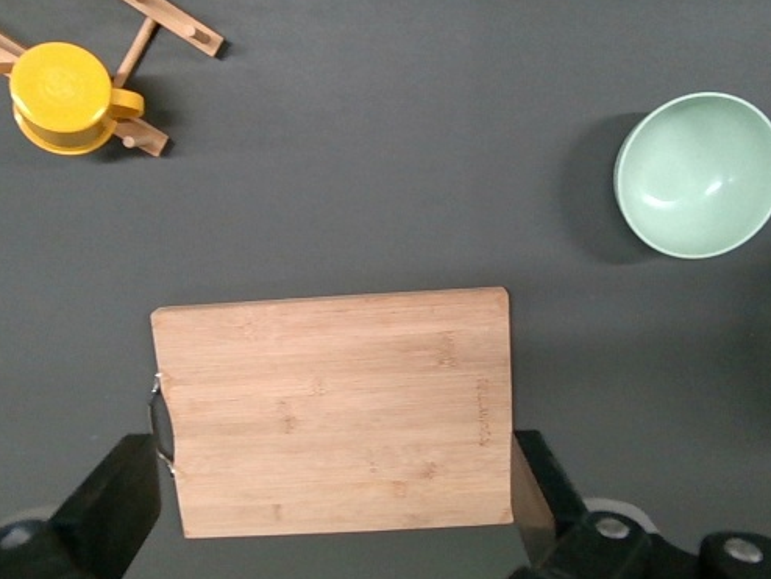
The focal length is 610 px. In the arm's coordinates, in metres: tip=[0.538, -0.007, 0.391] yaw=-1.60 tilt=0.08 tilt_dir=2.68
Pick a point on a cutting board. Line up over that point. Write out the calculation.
Cutting board: pixel (350, 414)
Spot straight below the gripper: (377, 241)
Error right in the picture ≈ -0.028 m
Error up in the picture ≈ -0.165 m
Picture right, in the arm's axes = (cos(yaw), sin(yaw)) = (cos(-1.60), sin(-1.60)) = (-0.029, -1.000)
Picture up, in the arm's axes = (-sin(yaw), cos(yaw)) = (1.000, -0.029)
Move = error right × picture right + error up × picture up = -0.028 × (-0.029, -1.000) + (-0.165) × (1.000, -0.029) = (-0.164, 0.033) m
Goal = tip + move = (0.538, -0.007) + (-0.164, 0.033) = (0.374, 0.026) m
Distance to move = √((-0.164)² + 0.033²) = 0.167 m
Already lined up (within 0.02 m)? 0.167 ≥ 0.02, so no
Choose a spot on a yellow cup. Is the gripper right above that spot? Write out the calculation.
Yellow cup: pixel (66, 102)
Spot straight below the gripper: (377, 241)
Error right in the picture ≈ -0.222 m
Error up in the picture ≈ 0.123 m
Picture right, in the arm's axes = (cos(yaw), sin(yaw)) = (cos(-1.60), sin(-1.60)) = (-0.029, -1.000)
Picture up, in the arm's axes = (-sin(yaw), cos(yaw)) = (1.000, -0.029)
Move = error right × picture right + error up × picture up = -0.222 × (-0.029, -1.000) + 0.123 × (1.000, -0.029) = (0.129, 0.218) m
Goal = tip + move = (0.538, -0.007) + (0.129, 0.218) = (0.667, 0.211) m
Distance to move = √(0.129² + 0.218²) = 0.253 m
Lined up (within 0.02 m)? 0.253 ≥ 0.02, so no
